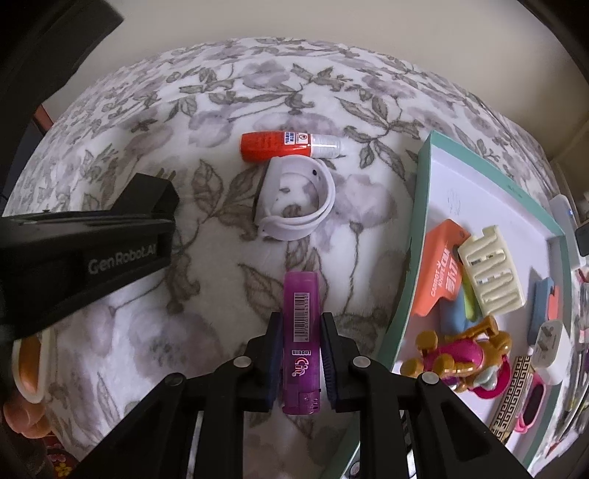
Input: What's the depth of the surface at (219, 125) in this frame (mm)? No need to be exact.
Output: 178 mm.
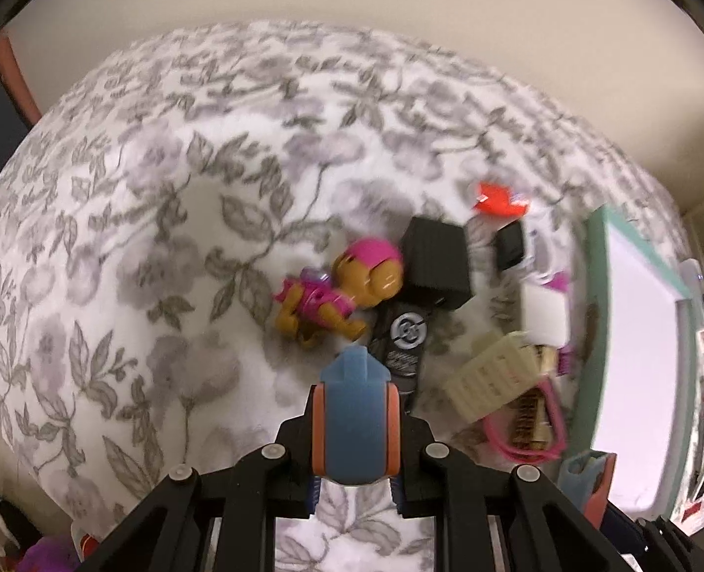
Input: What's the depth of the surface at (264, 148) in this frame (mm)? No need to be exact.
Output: 232 mm.
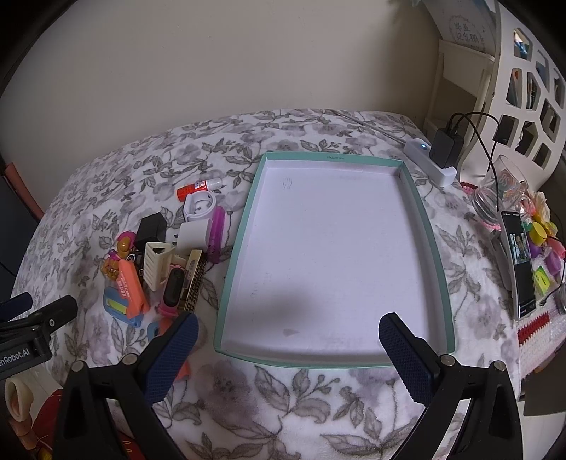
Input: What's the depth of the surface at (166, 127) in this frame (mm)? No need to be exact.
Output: 518 mm.
